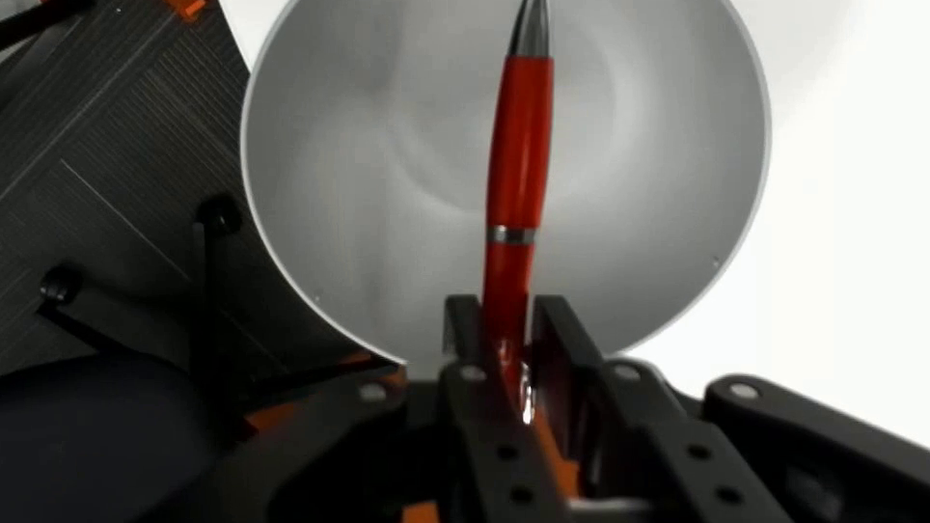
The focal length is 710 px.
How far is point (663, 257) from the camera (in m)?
0.264
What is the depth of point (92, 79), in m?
1.160
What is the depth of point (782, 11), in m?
0.258
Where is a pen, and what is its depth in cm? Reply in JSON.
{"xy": [520, 148], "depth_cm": 15.5}
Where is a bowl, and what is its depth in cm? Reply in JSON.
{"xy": [351, 158], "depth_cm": 29.6}
